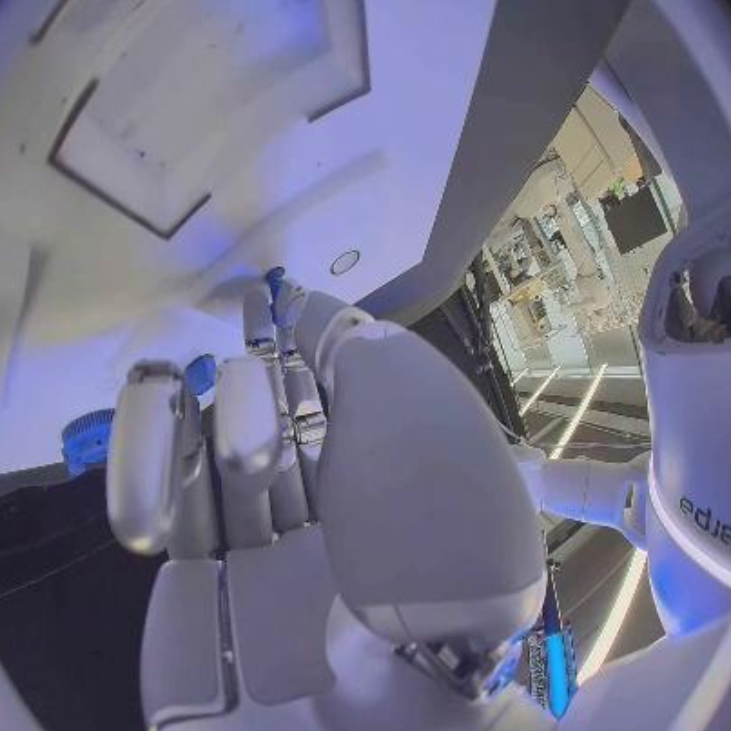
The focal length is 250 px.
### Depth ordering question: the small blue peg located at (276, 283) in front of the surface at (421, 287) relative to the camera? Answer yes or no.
Yes

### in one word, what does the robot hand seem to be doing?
grasping

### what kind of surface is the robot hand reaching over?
a smooth white tabletop

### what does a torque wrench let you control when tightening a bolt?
how tight it gets

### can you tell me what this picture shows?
a wide-angle view of a grey robot hand with jointed fingers reaching toward small blue objects on a white surface, with part of a white robot and a bright room off to the right.

